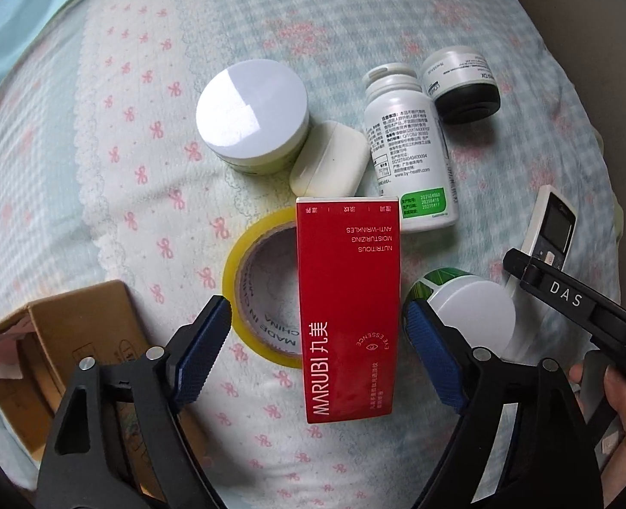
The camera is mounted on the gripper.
Is distance camera to the spot at pixel (x=215, y=333) smaller than 60mm?
nope
quick q: the spot at pixel (x=435, y=65) farther from cam than the spot at pixel (x=504, y=115)?
nope
From the camera, how far is the spot at pixel (x=105, y=225) in millimetres? Digits only.
165
How far into the scene is the spot at pixel (x=355, y=114), counting from the camera in millimetres? Digits only.
164
